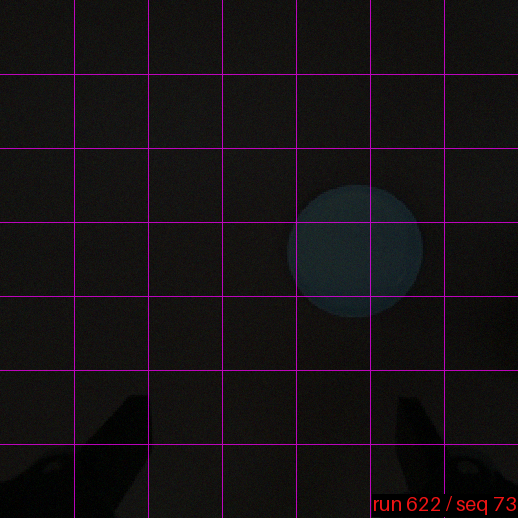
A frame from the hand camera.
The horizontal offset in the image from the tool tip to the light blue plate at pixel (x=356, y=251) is 8.9 cm to the right.
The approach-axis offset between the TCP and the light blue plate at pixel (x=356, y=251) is 43.4 cm.
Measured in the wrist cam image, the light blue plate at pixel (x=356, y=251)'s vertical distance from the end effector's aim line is 4.1 cm up.
